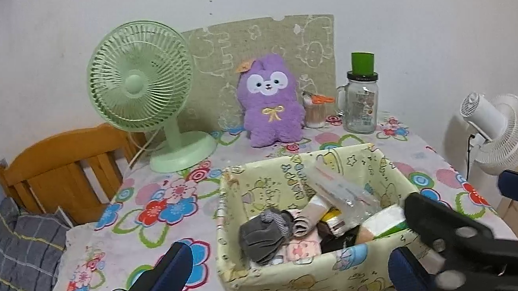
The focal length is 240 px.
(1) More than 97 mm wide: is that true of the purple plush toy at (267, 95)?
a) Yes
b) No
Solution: a) Yes
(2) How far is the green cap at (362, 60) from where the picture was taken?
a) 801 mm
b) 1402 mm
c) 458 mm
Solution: c) 458 mm
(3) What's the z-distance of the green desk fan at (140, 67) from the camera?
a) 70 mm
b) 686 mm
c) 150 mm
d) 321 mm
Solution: d) 321 mm
